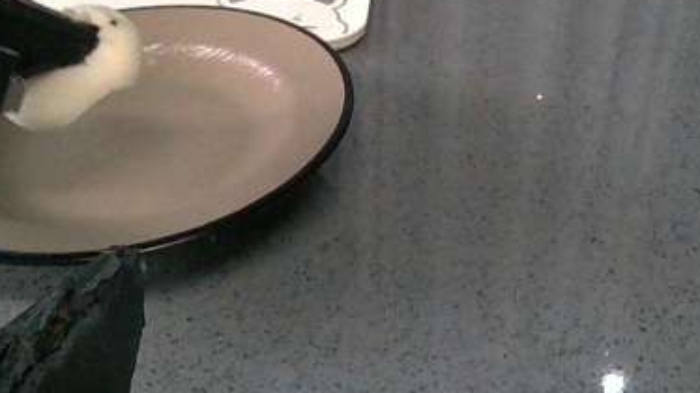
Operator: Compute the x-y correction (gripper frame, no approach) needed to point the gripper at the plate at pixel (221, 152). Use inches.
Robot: It's 3.3 in to the left and 5.6 in down.
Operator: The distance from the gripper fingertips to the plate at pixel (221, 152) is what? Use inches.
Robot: Estimated at 11.4 in.
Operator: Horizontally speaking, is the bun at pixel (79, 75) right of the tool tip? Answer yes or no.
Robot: no
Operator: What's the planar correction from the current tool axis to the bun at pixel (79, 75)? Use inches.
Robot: To line the gripper up with the bun at pixel (79, 75) in its own frame, it should move 5.4 in to the left and 3.4 in down.
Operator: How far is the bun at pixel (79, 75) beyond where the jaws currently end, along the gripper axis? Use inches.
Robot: Close to 8.5 in.
